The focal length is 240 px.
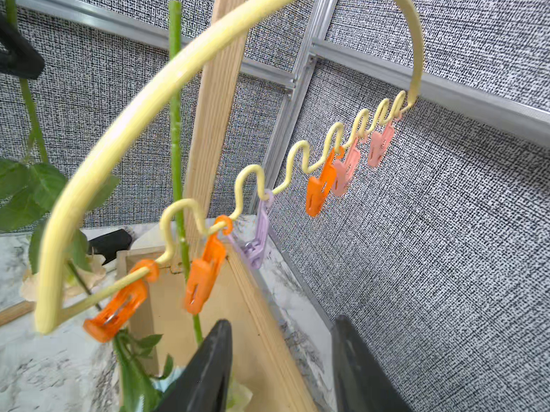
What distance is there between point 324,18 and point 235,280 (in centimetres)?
58.5

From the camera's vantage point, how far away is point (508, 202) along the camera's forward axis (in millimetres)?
308

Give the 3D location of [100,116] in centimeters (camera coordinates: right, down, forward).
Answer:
(-35.0, -16.8, 48.0)

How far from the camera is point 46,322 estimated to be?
96mm

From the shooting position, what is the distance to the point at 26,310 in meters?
0.378

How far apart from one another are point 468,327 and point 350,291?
21.2 cm

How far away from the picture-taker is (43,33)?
38.4cm

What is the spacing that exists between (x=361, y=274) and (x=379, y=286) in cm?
4.4

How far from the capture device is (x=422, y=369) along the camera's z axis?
394mm

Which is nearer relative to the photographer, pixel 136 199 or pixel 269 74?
pixel 269 74

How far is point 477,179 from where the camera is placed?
1.100 ft

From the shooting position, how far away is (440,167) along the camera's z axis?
0.375m

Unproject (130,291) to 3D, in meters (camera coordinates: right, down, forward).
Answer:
(-0.076, 0.042, 0.130)

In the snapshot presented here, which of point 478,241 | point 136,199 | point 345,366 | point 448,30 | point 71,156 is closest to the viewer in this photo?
point 345,366

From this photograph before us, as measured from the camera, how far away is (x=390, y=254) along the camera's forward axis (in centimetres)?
44.9

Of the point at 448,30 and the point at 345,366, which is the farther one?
the point at 448,30

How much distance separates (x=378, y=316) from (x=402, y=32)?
0.495 m

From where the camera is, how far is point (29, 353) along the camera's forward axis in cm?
34.7

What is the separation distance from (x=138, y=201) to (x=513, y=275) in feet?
2.405

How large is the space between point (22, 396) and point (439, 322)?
22.98 inches

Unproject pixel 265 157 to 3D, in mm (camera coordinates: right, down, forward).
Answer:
(-26, -134, 692)

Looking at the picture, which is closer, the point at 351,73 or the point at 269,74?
the point at 351,73

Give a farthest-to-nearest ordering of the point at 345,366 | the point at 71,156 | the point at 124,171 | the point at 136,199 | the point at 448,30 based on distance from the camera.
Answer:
1. the point at 136,199
2. the point at 124,171
3. the point at 71,156
4. the point at 448,30
5. the point at 345,366
